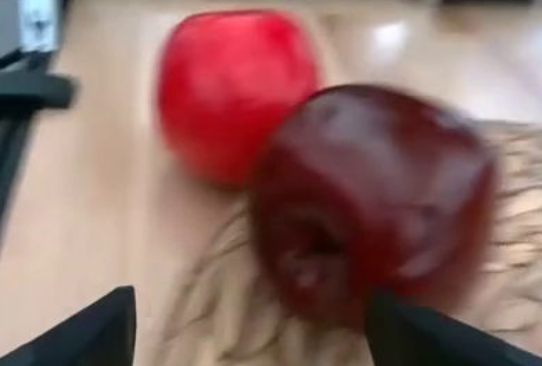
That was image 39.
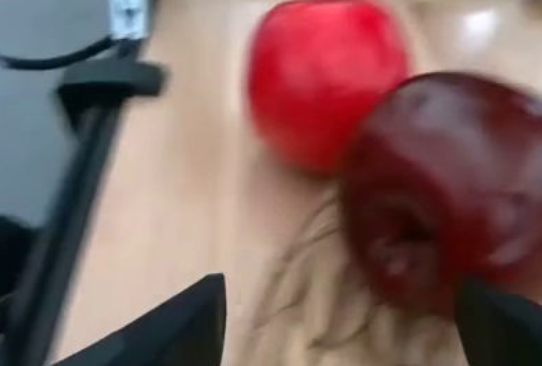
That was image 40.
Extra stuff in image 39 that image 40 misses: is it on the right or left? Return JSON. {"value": "right"}
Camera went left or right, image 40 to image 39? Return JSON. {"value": "right"}
